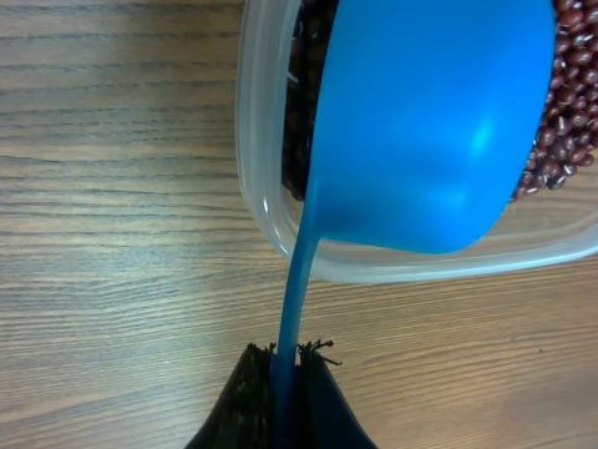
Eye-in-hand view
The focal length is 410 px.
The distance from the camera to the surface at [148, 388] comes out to 25 centimetres.
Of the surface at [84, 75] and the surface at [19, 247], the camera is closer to the surface at [84, 75].
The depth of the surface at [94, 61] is 15 centimetres.
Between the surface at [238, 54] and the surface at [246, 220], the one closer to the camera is the surface at [238, 54].
